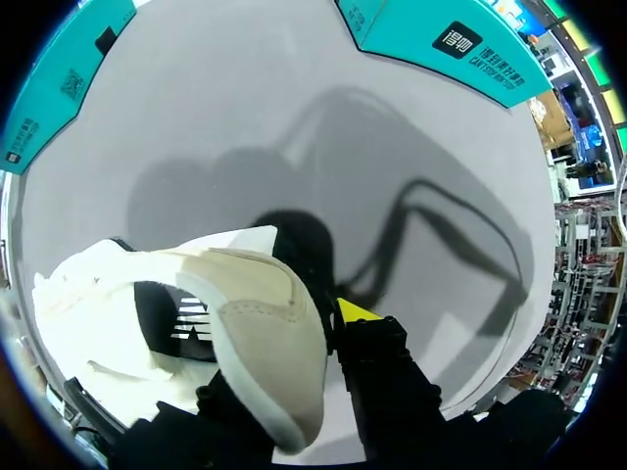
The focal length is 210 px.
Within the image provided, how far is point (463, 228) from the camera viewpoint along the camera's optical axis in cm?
18.9

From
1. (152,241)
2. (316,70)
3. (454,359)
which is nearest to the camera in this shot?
(152,241)

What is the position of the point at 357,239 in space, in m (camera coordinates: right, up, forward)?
(0.031, -0.011, 0.165)

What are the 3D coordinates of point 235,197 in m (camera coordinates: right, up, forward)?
(-0.062, 0.021, 0.148)

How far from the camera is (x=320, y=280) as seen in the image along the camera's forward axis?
0.158m

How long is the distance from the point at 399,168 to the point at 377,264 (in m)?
0.088

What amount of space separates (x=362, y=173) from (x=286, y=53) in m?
0.152

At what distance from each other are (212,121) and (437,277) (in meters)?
0.256

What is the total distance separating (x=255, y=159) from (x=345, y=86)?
11.3 centimetres

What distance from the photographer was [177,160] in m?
0.139

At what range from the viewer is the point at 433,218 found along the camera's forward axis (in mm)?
180

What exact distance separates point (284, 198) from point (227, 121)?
0.084 m

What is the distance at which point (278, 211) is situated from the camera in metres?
0.154

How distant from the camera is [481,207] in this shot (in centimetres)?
19.7

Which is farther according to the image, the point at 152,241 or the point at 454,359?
the point at 454,359

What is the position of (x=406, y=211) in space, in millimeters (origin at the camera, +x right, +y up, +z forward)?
(79, 12, 174)

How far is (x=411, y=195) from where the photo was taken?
176 mm

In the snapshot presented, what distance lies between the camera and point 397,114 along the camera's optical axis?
0.582 ft

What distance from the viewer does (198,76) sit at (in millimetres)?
141

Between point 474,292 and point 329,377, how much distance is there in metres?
0.195

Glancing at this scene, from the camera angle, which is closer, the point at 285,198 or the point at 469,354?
the point at 285,198

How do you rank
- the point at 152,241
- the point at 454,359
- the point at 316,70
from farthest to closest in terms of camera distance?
the point at 454,359 → the point at 316,70 → the point at 152,241

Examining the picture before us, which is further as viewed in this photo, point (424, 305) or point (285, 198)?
point (424, 305)
